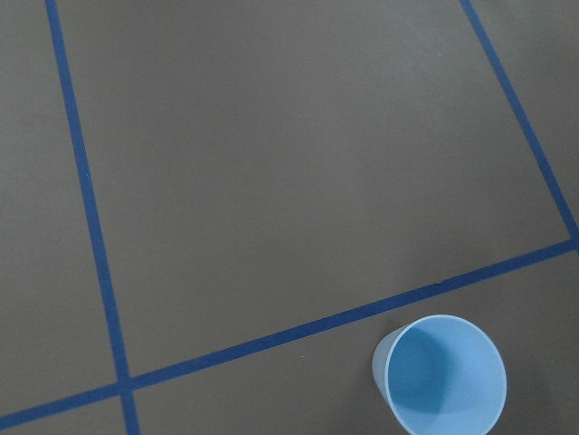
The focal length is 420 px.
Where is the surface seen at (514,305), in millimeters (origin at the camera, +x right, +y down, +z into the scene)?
(189, 73, 353)

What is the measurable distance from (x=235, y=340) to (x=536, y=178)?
302 mm

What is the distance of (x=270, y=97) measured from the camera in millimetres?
389

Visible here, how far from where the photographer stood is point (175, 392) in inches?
13.01

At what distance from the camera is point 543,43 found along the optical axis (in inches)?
16.17

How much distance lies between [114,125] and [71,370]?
20.9 cm

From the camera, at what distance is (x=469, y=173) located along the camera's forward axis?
37.8 centimetres

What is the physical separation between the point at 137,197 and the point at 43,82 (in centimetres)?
14.3

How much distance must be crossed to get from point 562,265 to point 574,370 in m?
0.085

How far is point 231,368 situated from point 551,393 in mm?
259

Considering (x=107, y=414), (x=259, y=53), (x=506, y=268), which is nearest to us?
(x=107, y=414)

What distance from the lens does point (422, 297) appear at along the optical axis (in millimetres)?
352

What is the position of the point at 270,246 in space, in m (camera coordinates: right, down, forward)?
(-0.016, 0.024, 0.358)

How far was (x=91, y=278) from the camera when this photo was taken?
0.348 meters

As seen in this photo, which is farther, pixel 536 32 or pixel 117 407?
pixel 536 32

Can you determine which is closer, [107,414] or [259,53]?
[107,414]

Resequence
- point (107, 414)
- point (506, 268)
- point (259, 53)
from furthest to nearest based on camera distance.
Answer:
1. point (259, 53)
2. point (506, 268)
3. point (107, 414)

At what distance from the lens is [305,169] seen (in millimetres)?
374

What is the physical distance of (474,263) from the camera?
0.360m

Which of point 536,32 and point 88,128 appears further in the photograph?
point 536,32

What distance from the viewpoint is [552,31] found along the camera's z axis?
0.415 meters

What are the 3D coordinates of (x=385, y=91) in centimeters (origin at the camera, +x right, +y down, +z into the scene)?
(9.0, -12.0, 39.4)

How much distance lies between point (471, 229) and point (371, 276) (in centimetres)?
9.9
